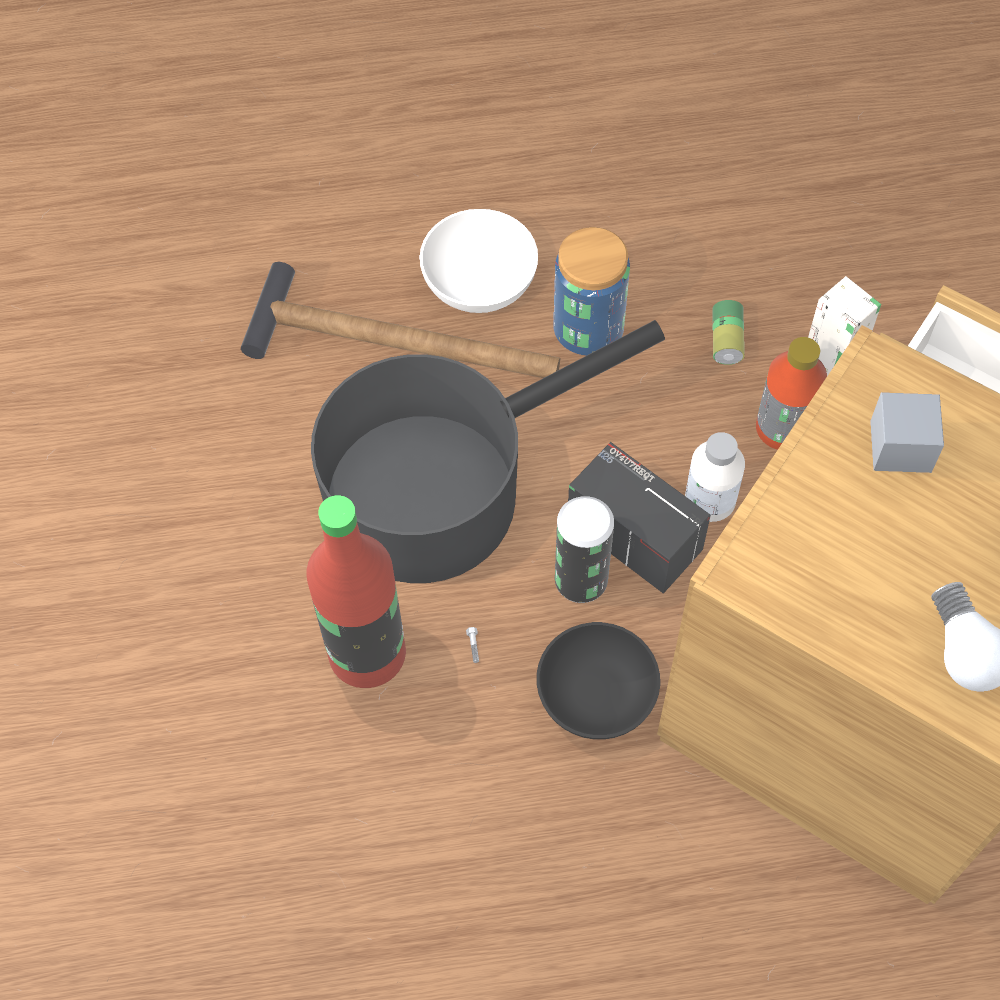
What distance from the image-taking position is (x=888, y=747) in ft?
4.238

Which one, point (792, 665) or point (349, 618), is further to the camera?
point (349, 618)

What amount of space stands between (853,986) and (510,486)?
553mm

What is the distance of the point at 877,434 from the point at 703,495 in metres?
0.358

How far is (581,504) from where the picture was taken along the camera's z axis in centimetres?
154.8

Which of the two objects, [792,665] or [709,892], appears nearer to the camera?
[792,665]

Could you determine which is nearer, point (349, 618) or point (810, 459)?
point (810, 459)

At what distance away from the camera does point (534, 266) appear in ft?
5.833

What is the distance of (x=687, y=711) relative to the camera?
1.482m

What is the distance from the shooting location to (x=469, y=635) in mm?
1628

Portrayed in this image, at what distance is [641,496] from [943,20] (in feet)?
2.595

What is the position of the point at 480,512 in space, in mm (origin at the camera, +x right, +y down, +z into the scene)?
(-18, 12, 1567)

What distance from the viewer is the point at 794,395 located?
5.354ft

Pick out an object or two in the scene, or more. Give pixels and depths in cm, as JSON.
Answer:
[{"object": "bulb", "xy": [968, 640], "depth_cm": 119.7}, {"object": "can", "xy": [583, 549], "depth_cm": 153.6}]

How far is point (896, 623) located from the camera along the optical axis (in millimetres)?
1254

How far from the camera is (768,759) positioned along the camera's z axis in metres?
1.458

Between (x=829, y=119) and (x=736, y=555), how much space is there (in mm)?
829

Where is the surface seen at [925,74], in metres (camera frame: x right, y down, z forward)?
(0.500, -0.500, 1.955)
